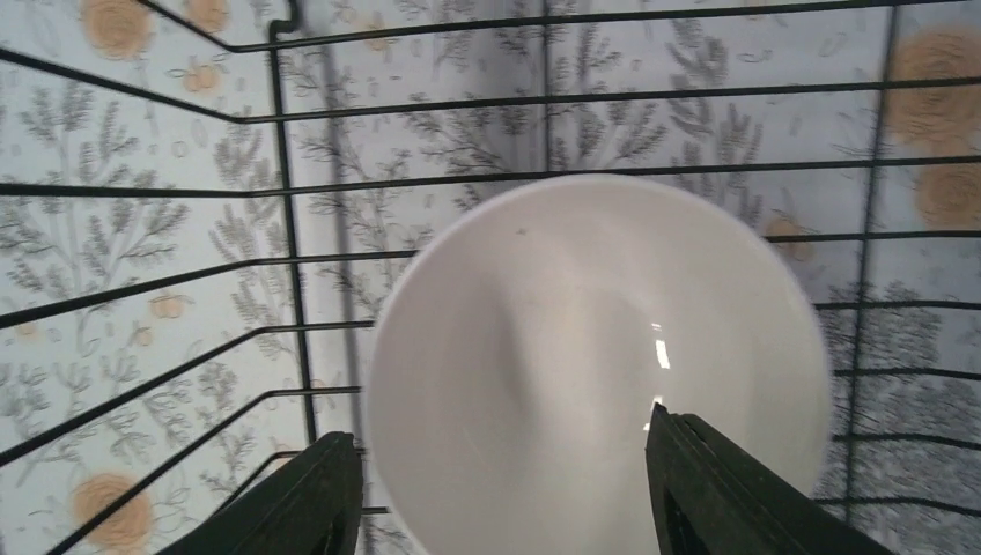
Estimate the left/right move needed to align the gripper with the white ceramic bowl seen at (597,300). Give it in centimeters.

3.8 right

From the camera, how far is the white ceramic bowl (centimeters)?

20.5

